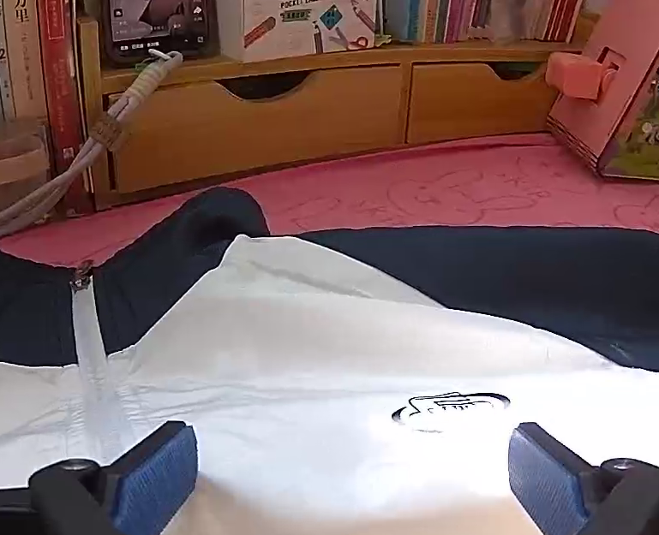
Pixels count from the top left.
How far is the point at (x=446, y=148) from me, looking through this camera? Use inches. 21 inches
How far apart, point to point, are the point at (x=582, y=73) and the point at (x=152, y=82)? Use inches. 14 inches
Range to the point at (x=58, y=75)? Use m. 0.37 meters
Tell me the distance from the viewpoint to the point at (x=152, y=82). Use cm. 38 centimeters
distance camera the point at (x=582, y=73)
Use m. 0.50 meters
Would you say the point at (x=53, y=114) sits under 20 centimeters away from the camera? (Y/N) N
